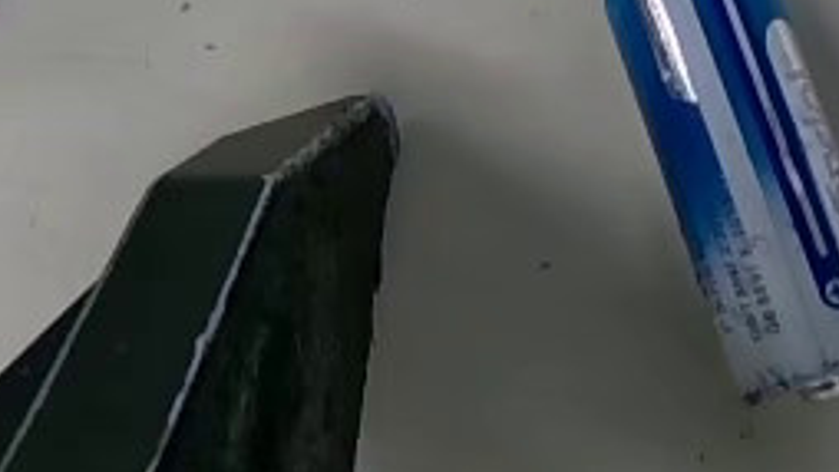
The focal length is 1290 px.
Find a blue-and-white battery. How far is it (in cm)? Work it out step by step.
Position in the image: (774, 226)
Endpoints: (647, 123), (803, 69)
Apparent size = √((803 − 647)² + (123 − 69)²) = 165 px
True size ≈ 1.3 cm
Depth = focal length × true size ÷ apparent size = 1290 × 1.3 ÷ 165 = 10.2 cm
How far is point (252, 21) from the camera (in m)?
0.104
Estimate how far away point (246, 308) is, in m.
0.067
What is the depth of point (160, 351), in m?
0.063
